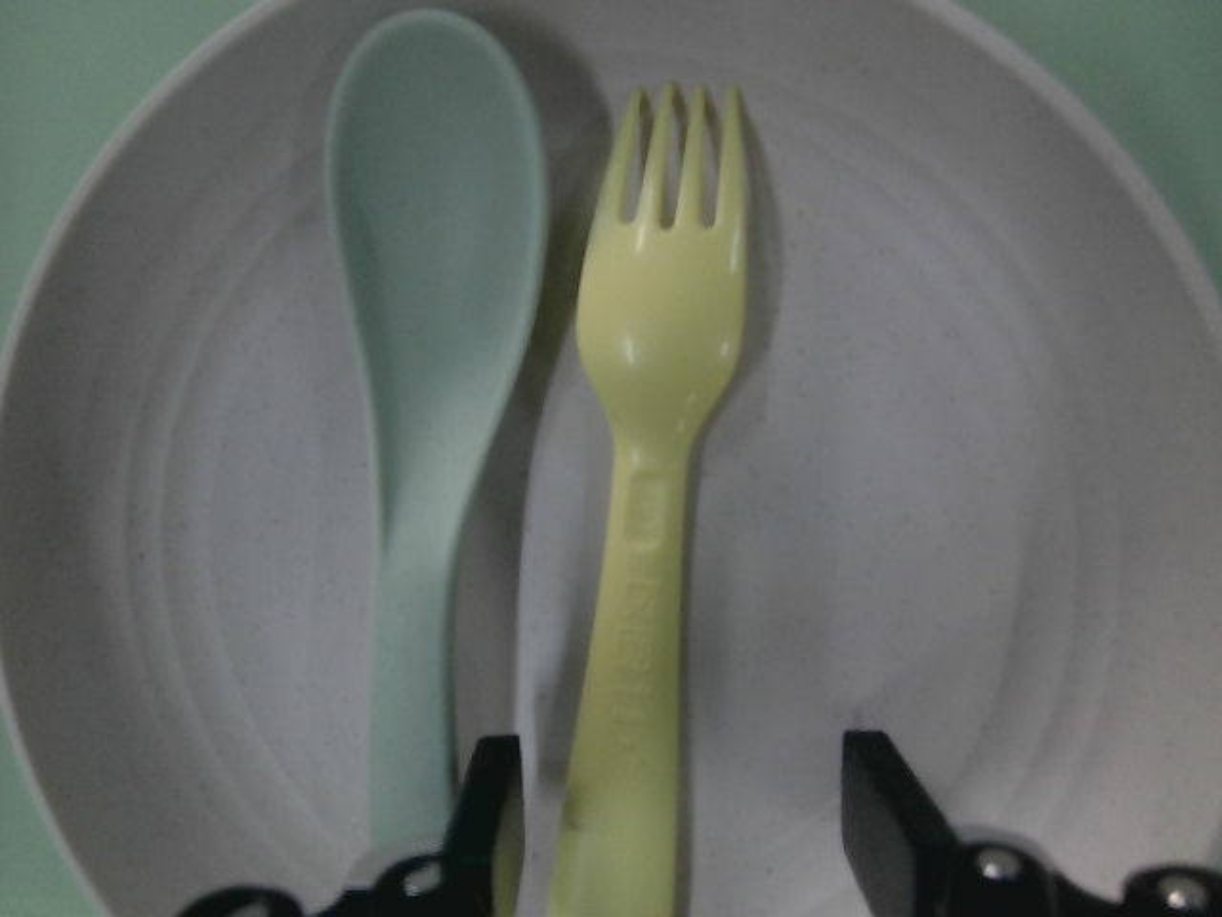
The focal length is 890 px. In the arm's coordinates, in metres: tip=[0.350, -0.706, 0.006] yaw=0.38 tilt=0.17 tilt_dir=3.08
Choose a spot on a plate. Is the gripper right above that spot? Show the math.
Plate: at (957, 526)
Where the gripper would land: (680, 780)
Gap right in the picture ≈ 0.046 m
Gap up in the picture ≈ 0.046 m
Picture right, in the arm's axes = (cos(yaw), sin(yaw)) = (cos(0.38), sin(0.38)) = (0.929, 0.371)
Picture up, in the arm's axes = (-sin(yaw), cos(yaw)) = (-0.371, 0.929)
Move = gap right · picture right + gap up · picture up = 0.046 · (0.929, 0.371) + 0.046 · (-0.371, 0.929) = (0.026, 0.060) m
Goal = tip + move = (0.350, -0.706) + (0.026, 0.060) = (0.376, -0.646) m
Distance to move = √(0.026² + 0.060²) = 0.065 m
Lined up (within 0.02 m)? 0.065 ≥ 0.02, so no
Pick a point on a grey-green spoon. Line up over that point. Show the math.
Grey-green spoon: at (434, 144)
Where the gripper would land: (680, 780)
Gap right in the picture ≈ -0.036 m
Gap up in the picture ≈ 0.111 m
Picture right, in the arm's axes = (cos(yaw), sin(yaw)) = (cos(0.38), sin(0.38)) = (0.929, 0.371)
Picture up, in the arm's axes = (-sin(yaw), cos(yaw)) = (-0.371, 0.929)
Move = gap right · picture right + gap up · picture up = -0.036 · (0.929, 0.371) + 0.111 · (-0.371, 0.929) = (-0.075, 0.090) m
Goal = tip + move = (0.350, -0.706) + (-0.075, 0.090) = (0.275, -0.616) m
Distance to move = √((-0.075)² + 0.090²) = 0.117 m
Already lined up (within 0.02 m)? 0.117 ≥ 0.02, so no
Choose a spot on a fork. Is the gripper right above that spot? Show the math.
Fork: at (663, 281)
Where the gripper would land: (680, 780)
Gap right in the picture ≈ 0.000 m
Gap up in the picture ≈ 0.087 m
Picture right, in the arm's axes = (cos(yaw), sin(yaw)) = (cos(0.38), sin(0.38)) = (0.929, 0.371)
Picture up, in the arm's axes = (-sin(yaw), cos(yaw)) = (-0.371, 0.929)
Move = gap right · picture right + gap up · picture up = 0.000 · (0.929, 0.371) + 0.087 · (-0.371, 0.929) = (-0.032, 0.081) m
Goal = tip + move = (0.350, -0.706) + (-0.032, 0.081) = (0.318, -0.625) m
Distance to move = √((-0.032)² + 0.081²) = 0.087 m
Lined up (within 0.02 m)? 0.087 ≥ 0.02, so no
